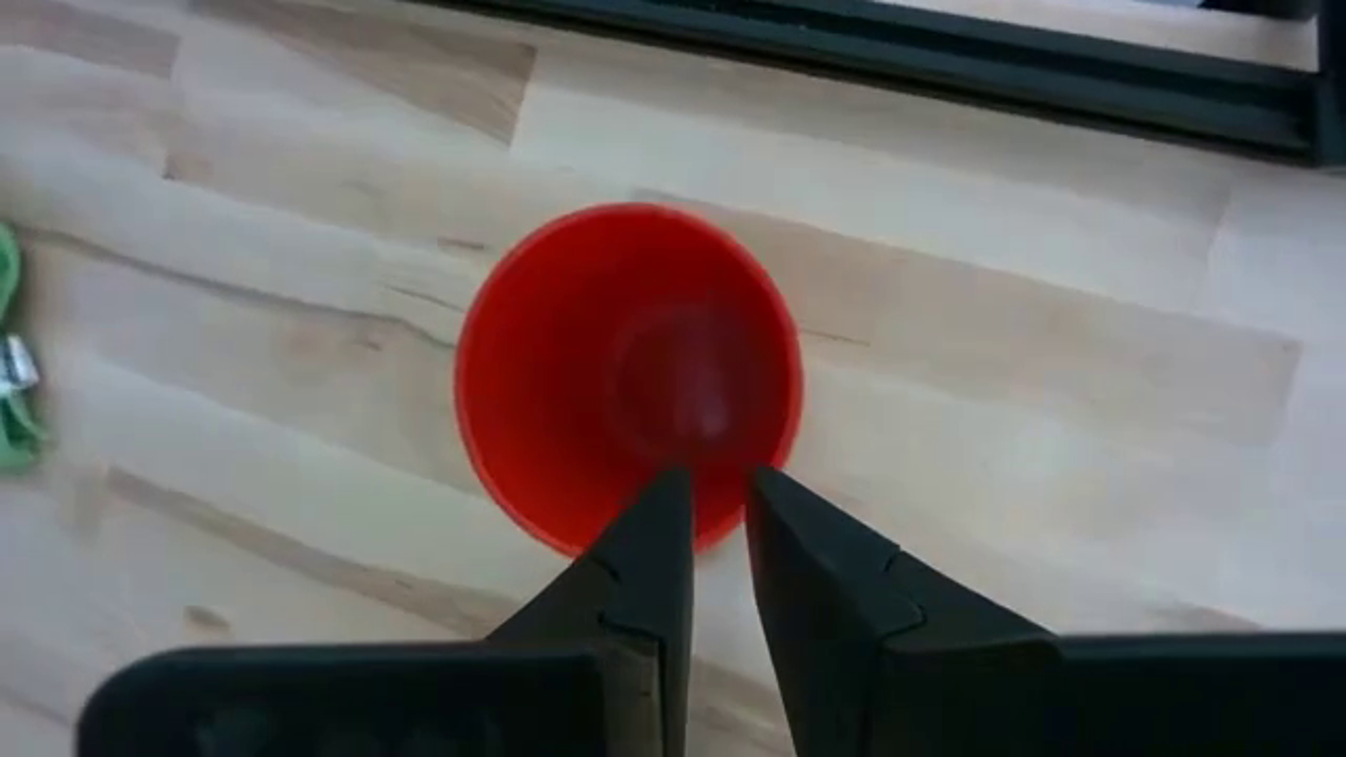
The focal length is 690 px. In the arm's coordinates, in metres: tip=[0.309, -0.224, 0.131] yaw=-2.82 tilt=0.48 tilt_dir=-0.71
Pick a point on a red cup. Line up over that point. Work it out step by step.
Red cup: at (627, 379)
Spot straight below the gripper: (799, 447)
Error right in the picture ≈ -0.060 m
Error up in the picture ≈ 0.024 m
Picture right, in the arm's axes = (cos(yaw), sin(yaw)) = (cos(-2.82), sin(-2.82)) = (-0.949, -0.316)
Picture up, in the arm's axes = (-sin(yaw), cos(yaw)) = (0.316, -0.949)
Move = error right * picture right + error up * picture up = -0.060 * (-0.949, -0.316) + 0.024 * (0.316, -0.949) = (0.065, -0.004) m
Target = tip + move = (0.309, -0.224) + (0.065, -0.004) = (0.374, -0.228) m
Length of the move = sqrt(0.065^2 + (-0.004)^2) = 0.065 m
Lined up before moving (within 0.02 m)? 0.065 >= 0.02, so no
